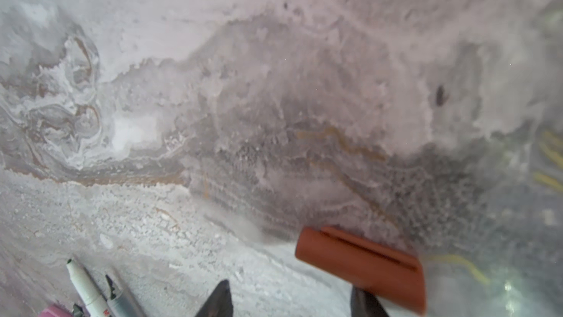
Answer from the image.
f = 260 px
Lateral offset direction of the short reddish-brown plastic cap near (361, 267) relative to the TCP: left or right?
right
